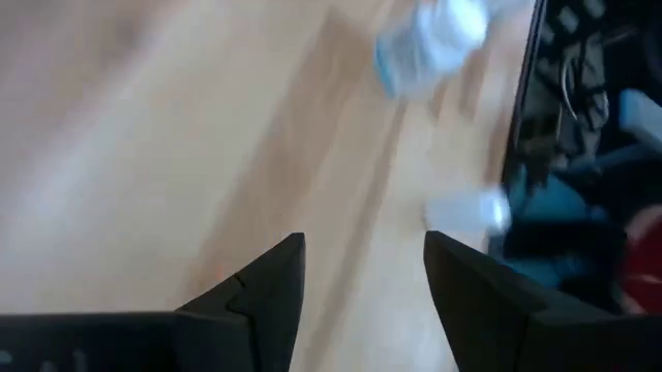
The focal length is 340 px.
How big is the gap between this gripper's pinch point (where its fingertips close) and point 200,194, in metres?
0.13

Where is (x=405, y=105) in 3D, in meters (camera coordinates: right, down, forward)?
(0.063, -0.074, 0.297)

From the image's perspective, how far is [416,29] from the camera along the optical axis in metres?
0.24

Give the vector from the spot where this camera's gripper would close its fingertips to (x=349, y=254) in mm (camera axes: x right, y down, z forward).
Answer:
(1, 29, 136)

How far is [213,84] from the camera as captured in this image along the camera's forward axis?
21.7cm

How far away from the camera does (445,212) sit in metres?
0.27

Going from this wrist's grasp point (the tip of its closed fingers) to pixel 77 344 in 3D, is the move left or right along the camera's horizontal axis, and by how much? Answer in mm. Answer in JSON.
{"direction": "left", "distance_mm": 38}

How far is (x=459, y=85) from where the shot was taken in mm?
337

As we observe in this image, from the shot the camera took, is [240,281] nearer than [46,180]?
Yes

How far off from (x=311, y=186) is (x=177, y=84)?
0.354 ft

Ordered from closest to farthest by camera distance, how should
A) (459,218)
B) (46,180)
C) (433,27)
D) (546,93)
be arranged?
(46,180), (433,27), (459,218), (546,93)

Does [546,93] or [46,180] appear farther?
[546,93]

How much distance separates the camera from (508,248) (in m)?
0.33

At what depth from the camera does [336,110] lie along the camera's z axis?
0.26 meters

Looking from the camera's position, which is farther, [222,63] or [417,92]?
[417,92]

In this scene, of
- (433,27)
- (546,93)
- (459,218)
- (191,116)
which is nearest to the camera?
(191,116)

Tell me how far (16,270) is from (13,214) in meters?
0.03

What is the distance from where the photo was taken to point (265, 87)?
234 millimetres

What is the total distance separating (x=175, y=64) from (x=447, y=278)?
0.663ft

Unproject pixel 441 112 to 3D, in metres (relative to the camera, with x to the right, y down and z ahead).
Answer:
(0.102, -0.074, 0.318)

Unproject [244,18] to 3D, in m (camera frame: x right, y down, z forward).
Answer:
(-0.063, -0.121, 0.234)

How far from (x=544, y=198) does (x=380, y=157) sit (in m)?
0.19

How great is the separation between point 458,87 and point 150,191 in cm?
29.2

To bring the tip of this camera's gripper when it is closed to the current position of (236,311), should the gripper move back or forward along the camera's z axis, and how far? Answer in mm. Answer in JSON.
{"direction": "back", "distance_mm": 50}

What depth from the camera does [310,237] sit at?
23.3 cm

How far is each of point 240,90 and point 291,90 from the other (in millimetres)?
37

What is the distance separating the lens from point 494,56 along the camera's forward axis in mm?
375
